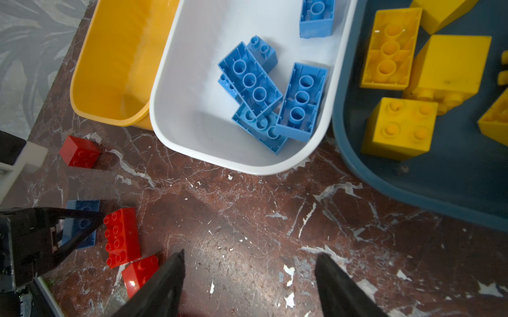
Operator: How far left/right must the TCP travel to sit in line with the dark teal plastic tub at (452, 181), in m? Roughly is fine. Reply in plain English.
Robot: Around 0.16 m to the right.
Operator: Verify: TCP axis passes within 0.03 m of the shallow white plastic tub at (193, 108). True or false?
Robot: false
Operator: how far is the shallow white plastic tub at (193, 108) in front of gripper along the direction its pointing
Measure in m. Roughly is fine. Reply in plain English.
Robot: 0.16 m from the fingertips.
Operator: How far sideways must you move the gripper to be aligned with the yellow tub at (120, 55), in m? Roughly is fine. Reply in plain English.
Robot: About 0.19 m to the left.
